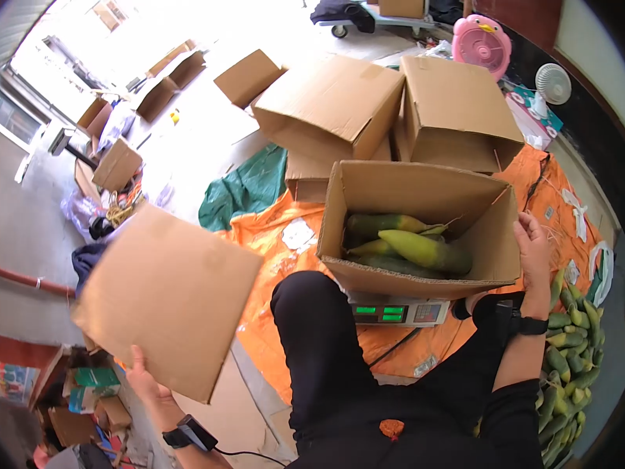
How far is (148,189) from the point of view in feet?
3.720

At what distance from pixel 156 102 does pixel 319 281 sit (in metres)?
2.175

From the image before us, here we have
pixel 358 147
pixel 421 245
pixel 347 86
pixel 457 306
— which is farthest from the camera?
pixel 457 306

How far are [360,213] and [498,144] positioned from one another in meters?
0.592

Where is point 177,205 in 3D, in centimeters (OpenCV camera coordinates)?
(-71.8, -15.4, 113.2)

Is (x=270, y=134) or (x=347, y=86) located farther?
(x=270, y=134)

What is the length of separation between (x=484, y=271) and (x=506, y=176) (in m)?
0.755

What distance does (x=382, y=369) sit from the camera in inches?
26.74

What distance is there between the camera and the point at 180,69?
157.0 centimetres

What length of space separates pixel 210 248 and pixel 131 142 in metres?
2.097

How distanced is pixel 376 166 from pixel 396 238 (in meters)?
0.146

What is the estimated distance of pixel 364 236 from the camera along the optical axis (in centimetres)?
56.4

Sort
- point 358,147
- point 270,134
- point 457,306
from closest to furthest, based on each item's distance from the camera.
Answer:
point 358,147, point 457,306, point 270,134

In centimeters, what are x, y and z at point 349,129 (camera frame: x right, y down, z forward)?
(8.9, -24.8, 53.0)

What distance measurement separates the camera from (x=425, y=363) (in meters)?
0.651

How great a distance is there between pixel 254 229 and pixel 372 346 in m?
0.622

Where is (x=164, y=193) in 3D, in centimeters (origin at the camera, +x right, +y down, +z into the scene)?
(-84.1, -23.7, 117.7)

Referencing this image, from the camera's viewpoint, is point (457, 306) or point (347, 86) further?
point (457, 306)

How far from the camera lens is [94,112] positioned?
1408 millimetres

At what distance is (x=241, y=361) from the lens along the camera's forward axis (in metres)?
0.791

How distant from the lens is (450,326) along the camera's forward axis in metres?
0.674

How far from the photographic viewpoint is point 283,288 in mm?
419

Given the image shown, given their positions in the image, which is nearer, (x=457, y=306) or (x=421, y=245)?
(x=421, y=245)
